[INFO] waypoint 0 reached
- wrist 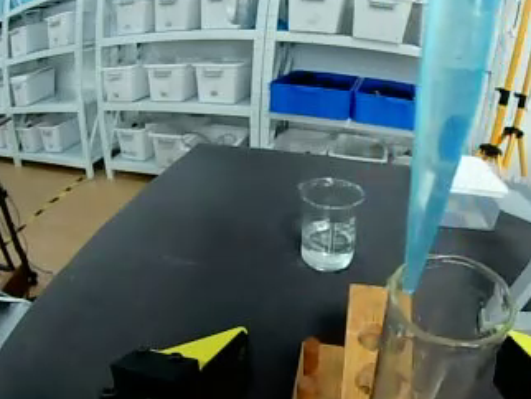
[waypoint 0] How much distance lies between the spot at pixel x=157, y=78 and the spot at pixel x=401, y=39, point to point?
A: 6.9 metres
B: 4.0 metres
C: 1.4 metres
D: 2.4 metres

C

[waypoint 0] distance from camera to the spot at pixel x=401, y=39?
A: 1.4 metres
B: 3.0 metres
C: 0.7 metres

A

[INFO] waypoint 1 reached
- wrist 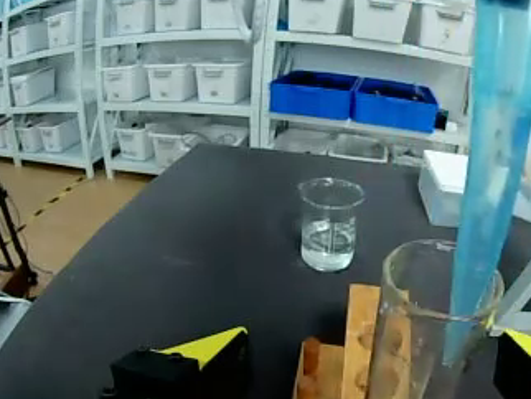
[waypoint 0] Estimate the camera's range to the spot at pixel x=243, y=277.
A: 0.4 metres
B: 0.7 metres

A

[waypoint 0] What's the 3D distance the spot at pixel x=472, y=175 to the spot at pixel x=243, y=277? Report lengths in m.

0.3 metres

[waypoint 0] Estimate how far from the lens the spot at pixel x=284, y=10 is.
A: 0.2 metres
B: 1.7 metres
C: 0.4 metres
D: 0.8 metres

B

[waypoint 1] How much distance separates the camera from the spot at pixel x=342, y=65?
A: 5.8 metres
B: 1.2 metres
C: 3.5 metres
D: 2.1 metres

D

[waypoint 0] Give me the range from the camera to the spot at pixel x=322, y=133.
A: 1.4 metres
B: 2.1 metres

B

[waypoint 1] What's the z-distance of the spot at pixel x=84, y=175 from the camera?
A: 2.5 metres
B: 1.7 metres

A

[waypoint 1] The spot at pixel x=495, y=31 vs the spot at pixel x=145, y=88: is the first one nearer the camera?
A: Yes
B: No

A

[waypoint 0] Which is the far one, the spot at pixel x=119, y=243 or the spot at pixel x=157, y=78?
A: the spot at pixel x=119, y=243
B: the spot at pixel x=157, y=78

B

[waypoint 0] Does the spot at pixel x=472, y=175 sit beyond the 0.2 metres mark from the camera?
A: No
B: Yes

B

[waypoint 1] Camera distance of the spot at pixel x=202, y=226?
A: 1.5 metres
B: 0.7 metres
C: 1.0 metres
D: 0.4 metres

D

